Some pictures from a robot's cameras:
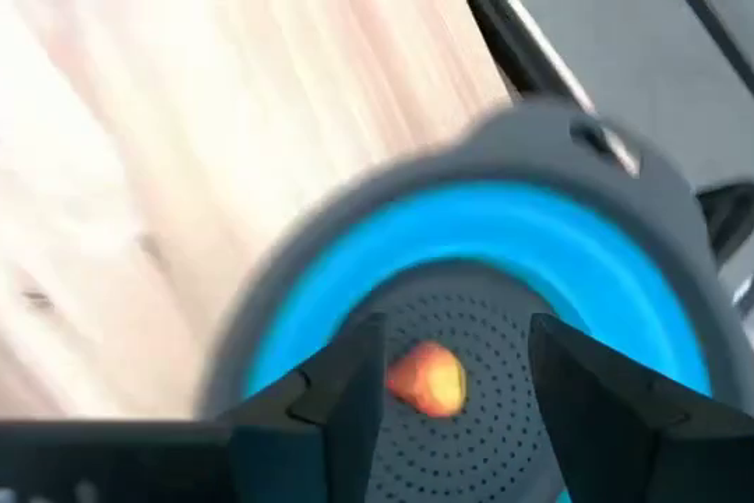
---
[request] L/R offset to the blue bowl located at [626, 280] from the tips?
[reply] right by 3.1 inches
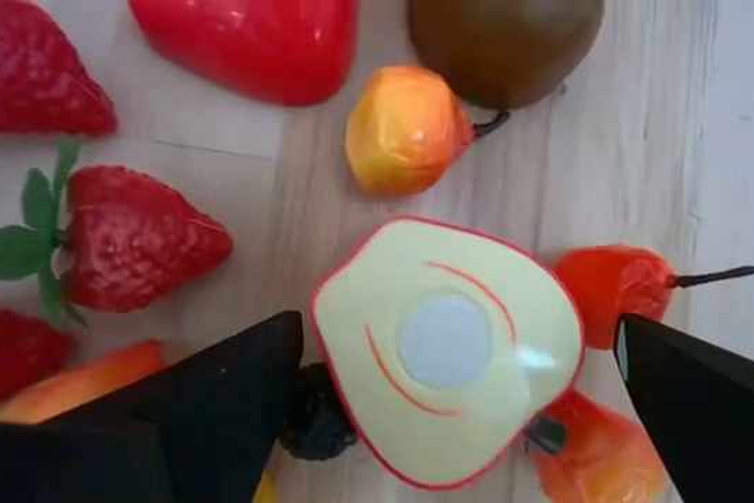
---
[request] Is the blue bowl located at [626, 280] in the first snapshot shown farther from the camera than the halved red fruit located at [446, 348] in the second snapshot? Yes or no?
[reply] yes
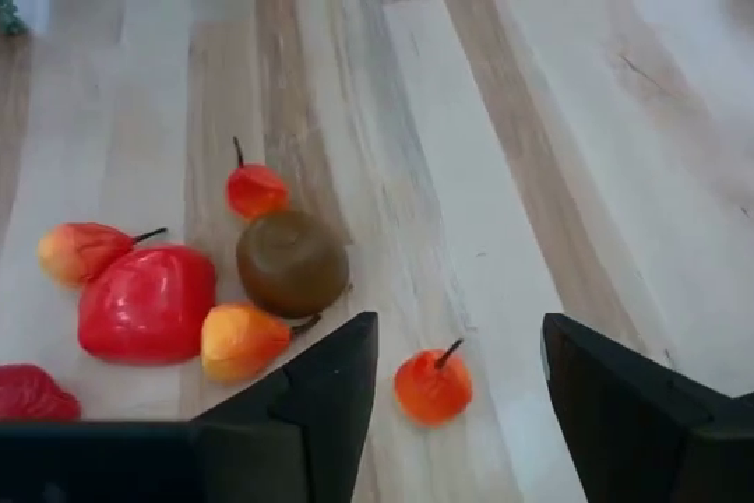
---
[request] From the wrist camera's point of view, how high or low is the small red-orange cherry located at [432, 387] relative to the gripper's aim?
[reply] down by 2.1 inches
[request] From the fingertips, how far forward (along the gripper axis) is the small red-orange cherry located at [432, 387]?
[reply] 1.8 inches
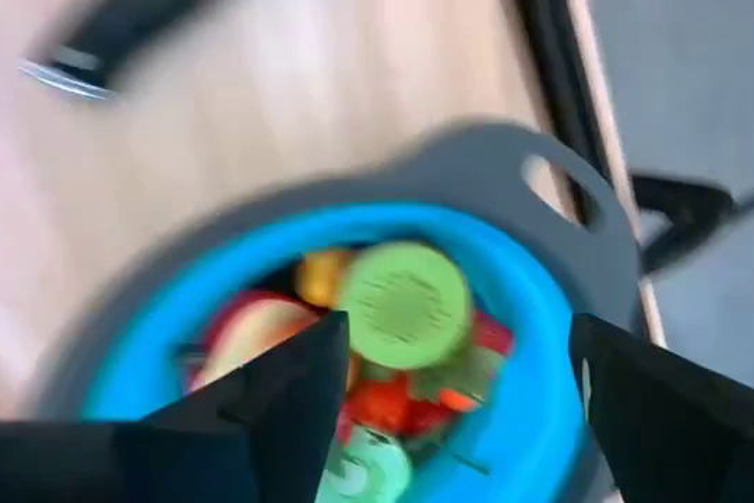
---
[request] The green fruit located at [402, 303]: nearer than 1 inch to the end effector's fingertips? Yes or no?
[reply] no
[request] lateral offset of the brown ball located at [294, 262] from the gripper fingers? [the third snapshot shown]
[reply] left by 2.5 inches
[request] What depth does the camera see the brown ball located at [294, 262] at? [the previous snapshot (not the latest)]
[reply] 7.6 inches
